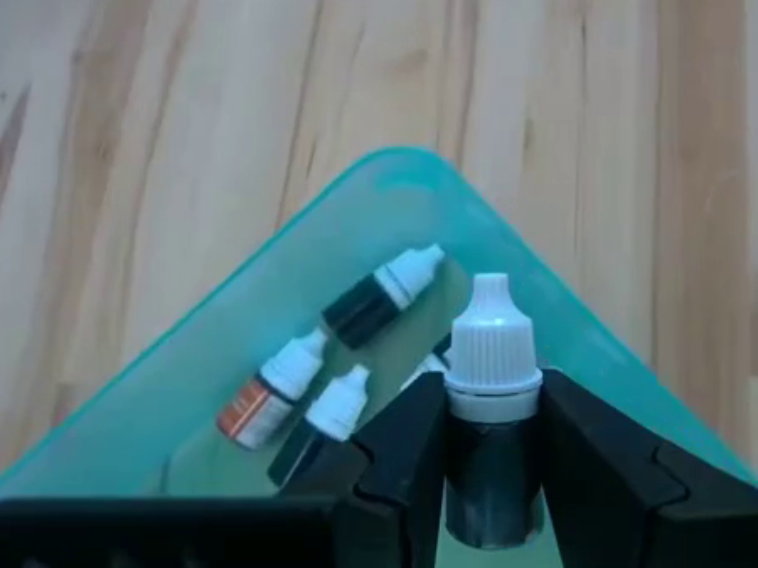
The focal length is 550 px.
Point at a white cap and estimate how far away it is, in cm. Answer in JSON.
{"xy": [337, 407], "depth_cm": 18.6}
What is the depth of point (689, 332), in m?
0.199
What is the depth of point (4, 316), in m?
0.222
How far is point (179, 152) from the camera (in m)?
0.231
